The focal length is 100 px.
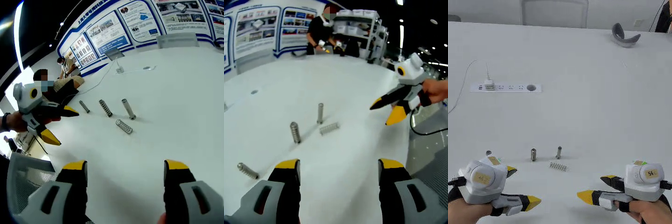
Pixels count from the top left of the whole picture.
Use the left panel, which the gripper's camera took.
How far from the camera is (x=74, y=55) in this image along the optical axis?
317.7cm

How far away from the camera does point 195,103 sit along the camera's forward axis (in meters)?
0.167

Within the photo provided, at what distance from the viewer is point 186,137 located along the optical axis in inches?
5.20

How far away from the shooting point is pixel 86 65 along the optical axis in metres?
3.280

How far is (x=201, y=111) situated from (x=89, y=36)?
10.479 ft

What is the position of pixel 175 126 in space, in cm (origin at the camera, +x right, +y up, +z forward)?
(12.4, -2.8, 16.1)

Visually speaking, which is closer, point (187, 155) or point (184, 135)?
point (187, 155)

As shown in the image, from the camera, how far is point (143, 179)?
12.3cm

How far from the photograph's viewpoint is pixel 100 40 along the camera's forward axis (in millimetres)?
2218

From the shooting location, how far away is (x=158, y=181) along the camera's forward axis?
10.9 cm

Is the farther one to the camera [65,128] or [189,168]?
[65,128]

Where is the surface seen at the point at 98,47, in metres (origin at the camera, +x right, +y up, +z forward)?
(-0.457, 1.881, 2.436)

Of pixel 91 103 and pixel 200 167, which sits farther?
pixel 91 103

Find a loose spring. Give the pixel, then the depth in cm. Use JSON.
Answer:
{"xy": [124, 126], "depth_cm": 22.3}

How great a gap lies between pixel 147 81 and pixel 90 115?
25.1 centimetres

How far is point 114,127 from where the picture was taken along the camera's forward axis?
0.821ft

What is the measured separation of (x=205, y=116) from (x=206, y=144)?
0.067 meters

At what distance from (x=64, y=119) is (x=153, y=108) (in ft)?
1.443
